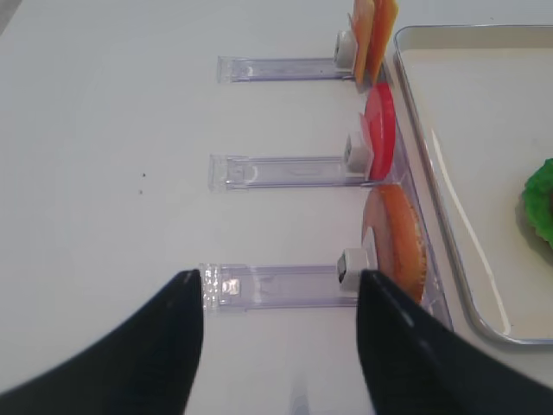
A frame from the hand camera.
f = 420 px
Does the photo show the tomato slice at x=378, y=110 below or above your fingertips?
above
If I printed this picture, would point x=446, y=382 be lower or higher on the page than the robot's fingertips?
lower
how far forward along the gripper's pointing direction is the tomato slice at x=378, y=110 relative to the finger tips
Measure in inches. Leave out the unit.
9.3
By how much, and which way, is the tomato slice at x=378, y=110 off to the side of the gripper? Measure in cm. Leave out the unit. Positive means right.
8.3
